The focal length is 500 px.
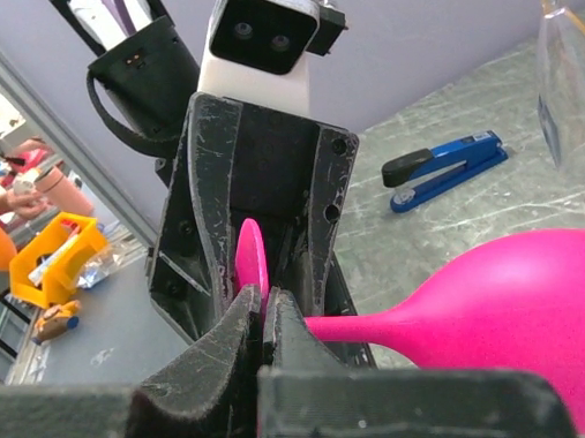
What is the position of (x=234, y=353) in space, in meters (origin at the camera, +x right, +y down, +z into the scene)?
(-0.010, 0.024, 0.090)

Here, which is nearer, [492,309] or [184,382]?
[184,382]

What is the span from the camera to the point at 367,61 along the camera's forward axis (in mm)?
802

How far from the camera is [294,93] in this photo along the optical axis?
244mm

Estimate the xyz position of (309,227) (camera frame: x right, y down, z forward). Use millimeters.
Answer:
(8, 4, 225)

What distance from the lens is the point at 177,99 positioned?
0.965ft

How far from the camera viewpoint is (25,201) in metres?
1.071

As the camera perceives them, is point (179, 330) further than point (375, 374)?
Yes

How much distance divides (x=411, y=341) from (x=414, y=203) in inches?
19.14

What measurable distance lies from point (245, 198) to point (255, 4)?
85mm

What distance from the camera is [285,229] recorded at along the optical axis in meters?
0.247

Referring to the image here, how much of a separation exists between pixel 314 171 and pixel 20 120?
87.9 centimetres

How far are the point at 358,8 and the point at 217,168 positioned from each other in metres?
0.631

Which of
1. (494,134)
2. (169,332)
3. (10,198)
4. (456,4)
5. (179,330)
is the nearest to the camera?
(179,330)

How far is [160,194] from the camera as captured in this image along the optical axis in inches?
33.67

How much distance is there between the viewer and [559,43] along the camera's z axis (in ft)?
1.026

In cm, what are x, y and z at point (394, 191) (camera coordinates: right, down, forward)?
(13.6, -3.6, 67.2)

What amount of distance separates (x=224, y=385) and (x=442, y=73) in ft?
2.753

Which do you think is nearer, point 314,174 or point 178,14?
point 314,174

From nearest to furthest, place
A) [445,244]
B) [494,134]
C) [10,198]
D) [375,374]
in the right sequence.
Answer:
[375,374] < [445,244] < [494,134] < [10,198]

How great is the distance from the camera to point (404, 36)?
788 mm

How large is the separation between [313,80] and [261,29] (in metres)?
0.603

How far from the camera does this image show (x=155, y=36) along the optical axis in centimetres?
28.1
